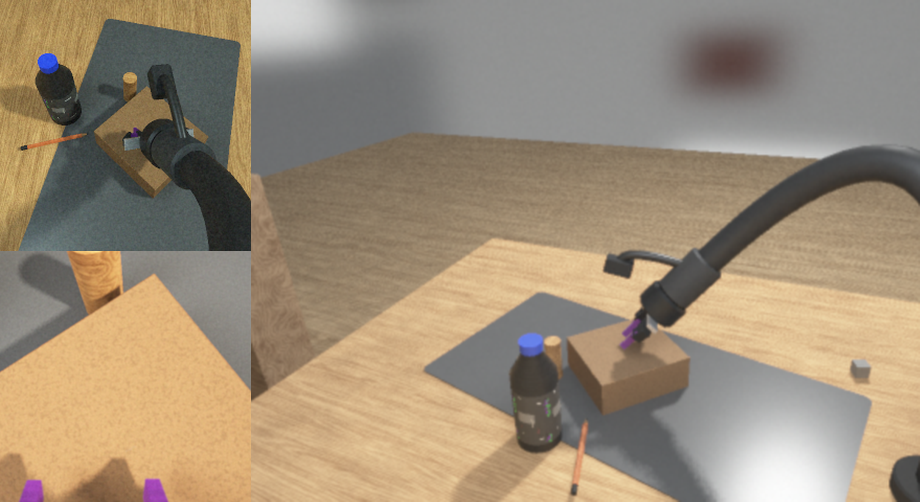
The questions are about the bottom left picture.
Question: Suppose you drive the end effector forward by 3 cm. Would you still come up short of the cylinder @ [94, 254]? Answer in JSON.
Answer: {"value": true}

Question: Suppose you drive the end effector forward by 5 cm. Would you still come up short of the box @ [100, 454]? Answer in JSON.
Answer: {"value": false}

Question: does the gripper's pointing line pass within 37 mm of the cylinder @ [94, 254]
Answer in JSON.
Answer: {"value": false}

